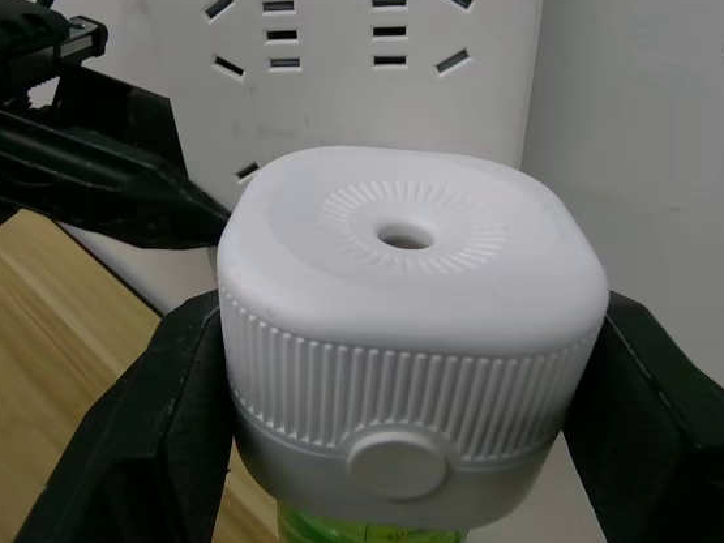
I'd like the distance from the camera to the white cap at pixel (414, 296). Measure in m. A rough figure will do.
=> I'd estimate 0.06 metres.
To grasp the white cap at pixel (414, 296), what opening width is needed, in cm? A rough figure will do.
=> About 5 centimetres.
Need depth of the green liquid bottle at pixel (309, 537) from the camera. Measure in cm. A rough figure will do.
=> Approximately 9 centimetres.
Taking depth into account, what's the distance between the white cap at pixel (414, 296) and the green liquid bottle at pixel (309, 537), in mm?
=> Looks like 57 millimetres.
